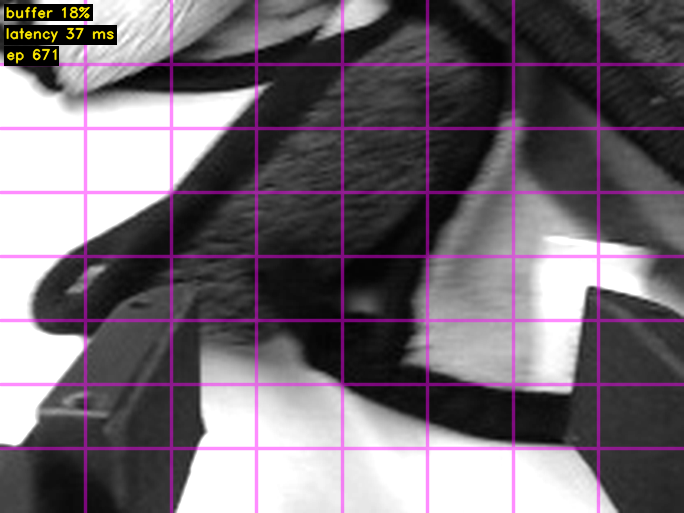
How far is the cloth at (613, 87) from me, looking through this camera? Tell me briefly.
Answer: 11.9cm, roughly.
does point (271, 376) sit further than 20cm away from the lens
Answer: No.
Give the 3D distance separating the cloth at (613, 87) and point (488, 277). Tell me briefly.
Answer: About 4.6cm.
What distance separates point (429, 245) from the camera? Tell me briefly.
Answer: 15.1cm or so.
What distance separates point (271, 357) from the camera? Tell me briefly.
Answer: Point (271, 357) sits about 14.9cm away.
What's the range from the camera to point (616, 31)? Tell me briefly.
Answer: 11.7cm, roughly.
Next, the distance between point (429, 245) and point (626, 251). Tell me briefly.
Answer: About 4.0cm, straight-line.
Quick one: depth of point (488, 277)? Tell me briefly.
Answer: 15.0cm.
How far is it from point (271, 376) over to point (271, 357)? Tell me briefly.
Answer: Estimated: 0.4cm.
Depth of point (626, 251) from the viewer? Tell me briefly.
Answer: I'd say 14.7cm.
